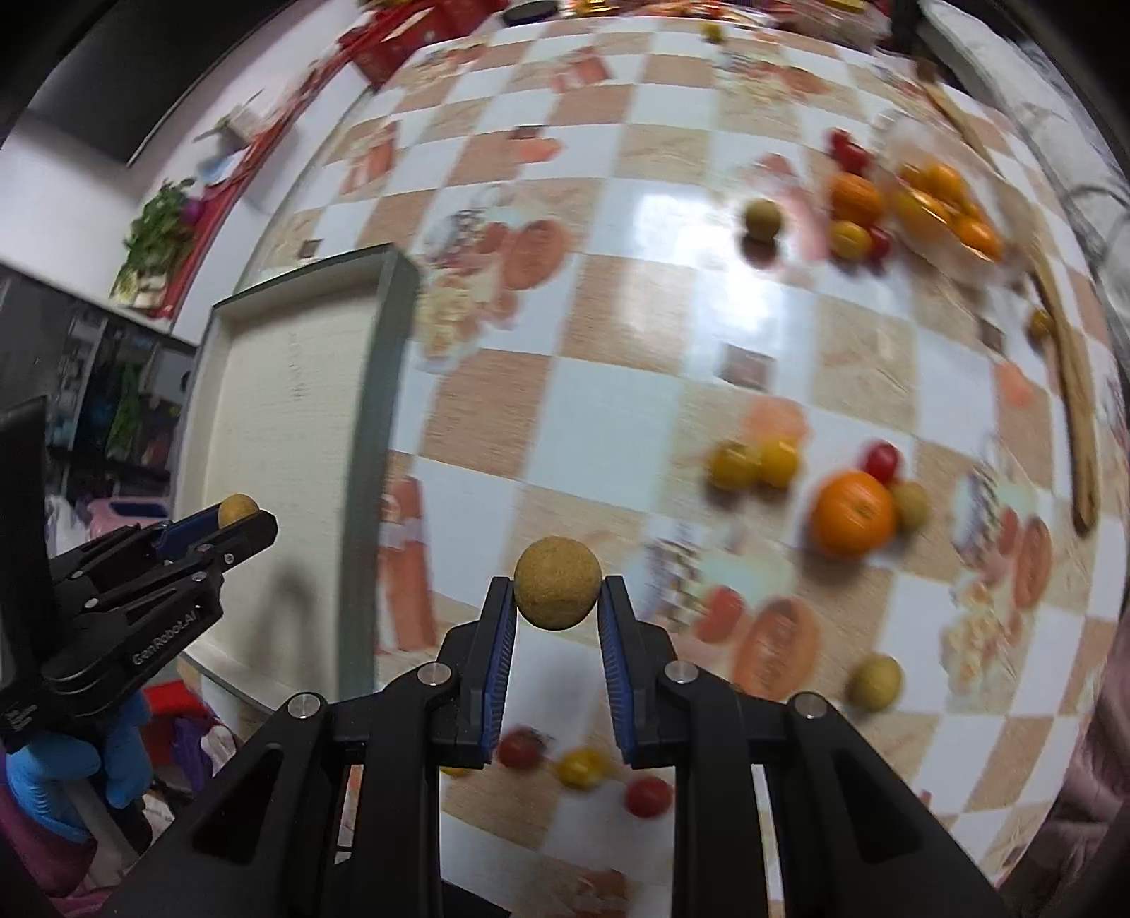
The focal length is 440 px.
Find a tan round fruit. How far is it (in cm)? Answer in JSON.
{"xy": [555, 572], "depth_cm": 11.2}
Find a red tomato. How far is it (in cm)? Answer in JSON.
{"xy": [649, 795], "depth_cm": 15.7}
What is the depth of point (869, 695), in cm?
13.4
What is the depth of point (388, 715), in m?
0.061
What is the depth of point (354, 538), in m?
0.205
